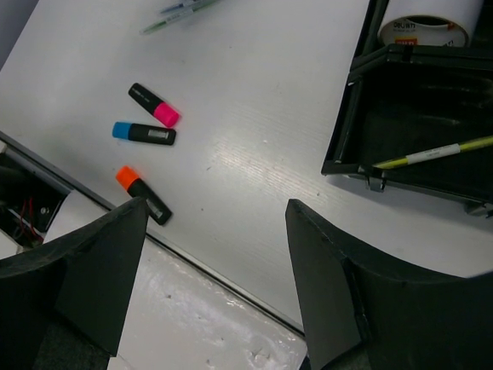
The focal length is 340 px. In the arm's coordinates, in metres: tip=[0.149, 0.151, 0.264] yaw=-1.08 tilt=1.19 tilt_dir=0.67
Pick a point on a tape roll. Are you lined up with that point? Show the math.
Tape roll: pixel (433, 8)
Spot straight below the gripper: (314, 238)
Offset right in the picture ~ 0.135 m
Offset up in the picture ~ 0.198 m
Picture right, in the arm's axes = (cos(yaw), sin(yaw)) = (cos(-1.08), sin(-1.08)) = (0.471, -0.882)
Picture up, in the arm's axes = (-sin(yaw), cos(yaw)) = (0.882, 0.471)
Move = offset right * picture right + offset up * picture up = 0.135 * (0.471, -0.882) + 0.198 * (0.882, 0.471) = (0.238, -0.026) m
Target = tip + move = (0.149, 0.151) + (0.238, -0.026) = (0.387, 0.125) m
Distance to move = sqrt(0.238**2 + (-0.026)**2) = 0.239 m
Lined up (within 0.02 m)? 0.239 >= 0.02, so no
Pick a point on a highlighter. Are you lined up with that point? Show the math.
Highlighter: pixel (128, 178)
Spot straight below the gripper: (314, 238)
Offset right in the picture ~ -0.252 m
Offset up in the picture ~ 0.087 m
Picture right, in the arm's axes = (cos(yaw), sin(yaw)) = (cos(-1.08), sin(-1.08)) = (0.471, -0.882)
Picture up, in the arm's axes = (-sin(yaw), cos(yaw)) = (0.882, 0.471)
Move = offset right * picture right + offset up * picture up = -0.252 * (0.471, -0.882) + 0.087 * (0.882, 0.471) = (-0.042, 0.263) m
Target = tip + move = (0.149, 0.151) + (-0.042, 0.263) = (0.107, 0.414) m
Distance to move = sqrt((-0.042)**2 + 0.263**2) = 0.266 m
Lined up (within 0.02 m)? 0.266 >= 0.02, so no
